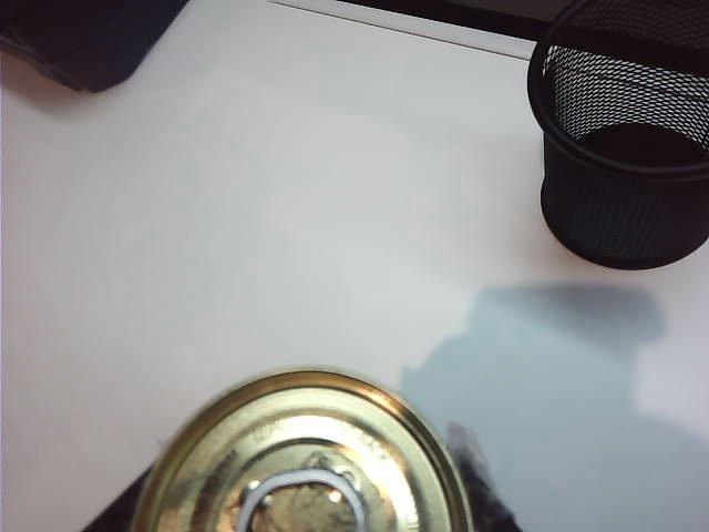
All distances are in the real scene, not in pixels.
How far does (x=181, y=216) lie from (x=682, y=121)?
0.314 metres

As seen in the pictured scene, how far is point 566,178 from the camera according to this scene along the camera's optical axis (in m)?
0.204

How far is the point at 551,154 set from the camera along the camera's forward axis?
206mm

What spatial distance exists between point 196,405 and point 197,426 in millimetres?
233

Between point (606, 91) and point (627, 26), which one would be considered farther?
point (606, 91)

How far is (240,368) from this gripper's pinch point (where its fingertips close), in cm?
21.7

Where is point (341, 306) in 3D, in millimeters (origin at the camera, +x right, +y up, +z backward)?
(-11, -25, -294)

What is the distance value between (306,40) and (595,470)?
34.2 cm

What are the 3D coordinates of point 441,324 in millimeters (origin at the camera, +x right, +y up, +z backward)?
(43, -32, -270)

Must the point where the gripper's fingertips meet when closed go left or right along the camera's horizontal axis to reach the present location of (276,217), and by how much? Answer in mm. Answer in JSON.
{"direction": "left", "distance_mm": 47}

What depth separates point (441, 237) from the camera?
11.36 inches

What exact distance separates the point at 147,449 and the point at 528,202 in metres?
0.265

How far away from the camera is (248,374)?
0.980 ft

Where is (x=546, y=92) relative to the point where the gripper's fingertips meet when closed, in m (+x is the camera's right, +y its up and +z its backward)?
(0.083, 0.105, -0.105)

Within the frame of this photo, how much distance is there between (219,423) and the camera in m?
0.088

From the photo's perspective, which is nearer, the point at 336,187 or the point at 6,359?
the point at 336,187

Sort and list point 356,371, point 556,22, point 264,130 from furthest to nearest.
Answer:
point 264,130 → point 356,371 → point 556,22

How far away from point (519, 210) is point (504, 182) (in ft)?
0.065

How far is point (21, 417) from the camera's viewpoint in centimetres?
34.7

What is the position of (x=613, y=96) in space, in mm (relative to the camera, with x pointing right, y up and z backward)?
(126, 83, -253)

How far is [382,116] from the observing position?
1.099 feet

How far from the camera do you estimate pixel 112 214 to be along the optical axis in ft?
1.283

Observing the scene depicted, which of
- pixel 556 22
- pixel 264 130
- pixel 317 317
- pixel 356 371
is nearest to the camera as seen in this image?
pixel 556 22

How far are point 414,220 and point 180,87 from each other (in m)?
0.251

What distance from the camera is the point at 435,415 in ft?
0.832

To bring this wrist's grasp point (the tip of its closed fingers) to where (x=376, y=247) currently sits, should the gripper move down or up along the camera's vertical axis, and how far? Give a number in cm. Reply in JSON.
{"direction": "up", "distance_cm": 4.7}
